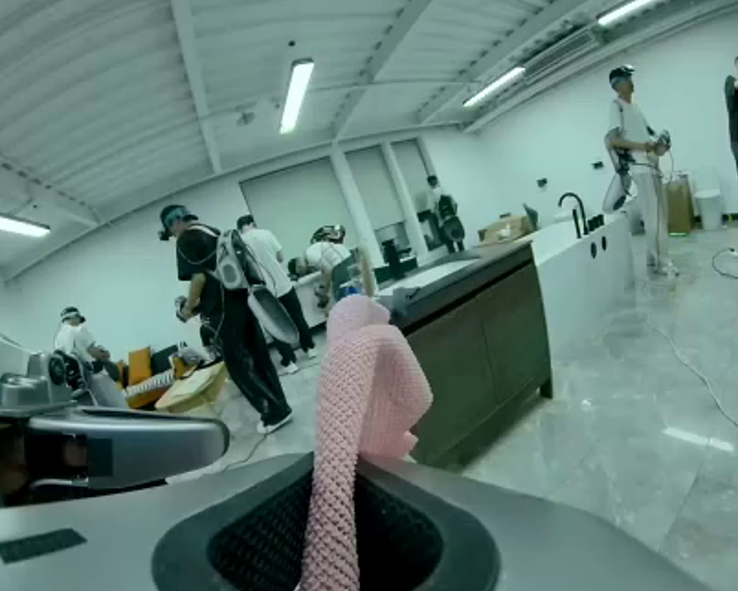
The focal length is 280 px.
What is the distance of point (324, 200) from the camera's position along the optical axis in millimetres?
4352

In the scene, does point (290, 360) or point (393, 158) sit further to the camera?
point (393, 158)

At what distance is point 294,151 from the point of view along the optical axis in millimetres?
3915

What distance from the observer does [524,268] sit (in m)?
1.046

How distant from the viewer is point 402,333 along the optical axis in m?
0.793

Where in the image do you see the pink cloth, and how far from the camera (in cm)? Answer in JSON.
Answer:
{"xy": [357, 382], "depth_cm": 10.1}

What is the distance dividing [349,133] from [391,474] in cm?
497.3

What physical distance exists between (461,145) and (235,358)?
5318 millimetres

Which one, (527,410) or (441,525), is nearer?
(441,525)

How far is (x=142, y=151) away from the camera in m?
2.298

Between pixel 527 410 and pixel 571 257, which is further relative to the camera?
pixel 571 257

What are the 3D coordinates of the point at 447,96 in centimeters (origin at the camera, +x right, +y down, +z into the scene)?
(129.8, -316.7, 393.9)

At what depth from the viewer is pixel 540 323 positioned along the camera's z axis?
110.8cm

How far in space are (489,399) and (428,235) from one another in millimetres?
4239

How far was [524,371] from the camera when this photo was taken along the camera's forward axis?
1063mm

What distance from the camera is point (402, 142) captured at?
475.3cm

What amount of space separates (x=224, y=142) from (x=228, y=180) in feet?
2.318

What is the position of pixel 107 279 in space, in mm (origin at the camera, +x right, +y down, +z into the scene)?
(-3583, -287, 2874)
